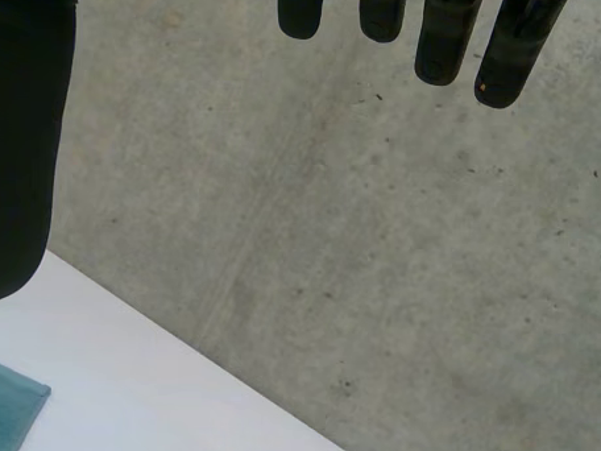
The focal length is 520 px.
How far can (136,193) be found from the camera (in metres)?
0.774

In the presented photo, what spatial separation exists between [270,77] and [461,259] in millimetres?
346

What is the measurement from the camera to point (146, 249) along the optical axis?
0.769 metres

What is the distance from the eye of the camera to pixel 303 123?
0.695 m

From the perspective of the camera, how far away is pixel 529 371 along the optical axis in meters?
0.618

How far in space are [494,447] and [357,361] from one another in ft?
0.619

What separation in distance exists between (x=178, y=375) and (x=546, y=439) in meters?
0.449

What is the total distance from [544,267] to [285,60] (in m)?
0.417

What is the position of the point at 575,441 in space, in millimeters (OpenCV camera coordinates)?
(315, 247, 605)

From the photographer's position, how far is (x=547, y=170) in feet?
1.999

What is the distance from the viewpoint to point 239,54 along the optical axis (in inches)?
28.41

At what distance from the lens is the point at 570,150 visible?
0.602 metres

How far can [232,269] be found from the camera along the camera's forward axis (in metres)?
0.728

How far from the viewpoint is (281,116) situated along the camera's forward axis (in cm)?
70.4

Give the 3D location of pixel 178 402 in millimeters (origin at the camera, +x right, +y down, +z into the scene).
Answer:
(-145, 210, 610)

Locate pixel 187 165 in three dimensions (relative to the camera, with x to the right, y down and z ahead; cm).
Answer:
(-16.4, -8.7, 74.8)

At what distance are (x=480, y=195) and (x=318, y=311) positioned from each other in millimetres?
251

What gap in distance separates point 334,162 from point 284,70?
145mm
